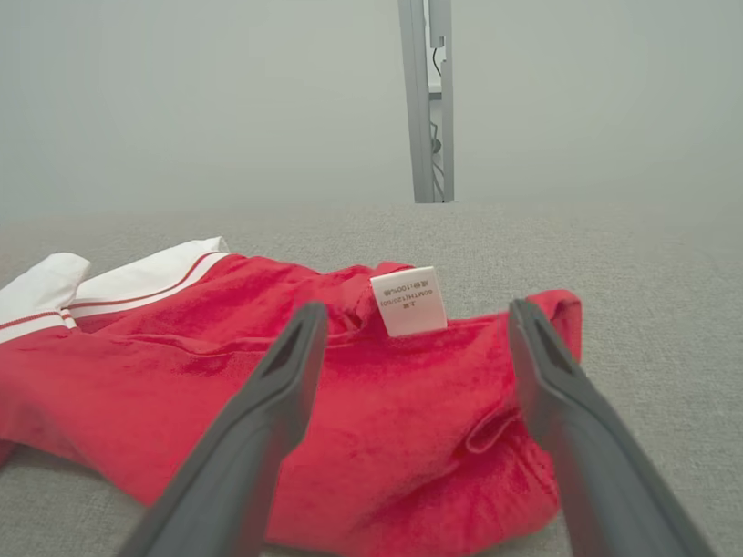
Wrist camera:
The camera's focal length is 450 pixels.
Find the distance between the small white care label and the camera. Answer: 0.175 m
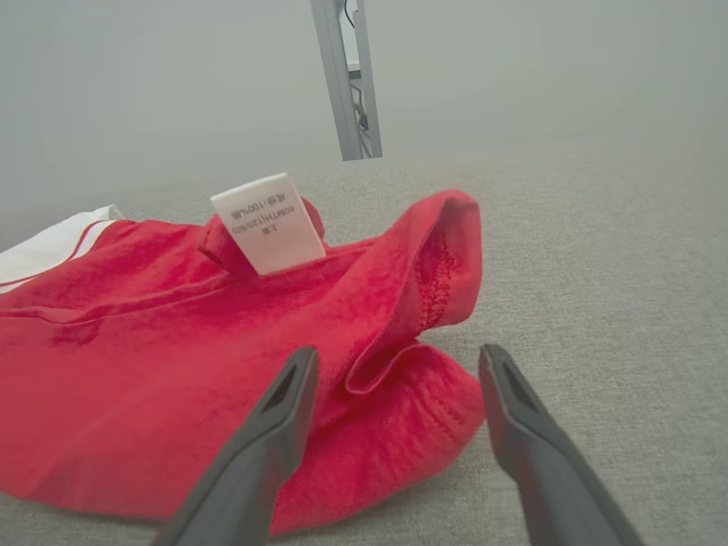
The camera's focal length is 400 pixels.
Find the distance between the grey post and the camera. Answer: 0.617 m
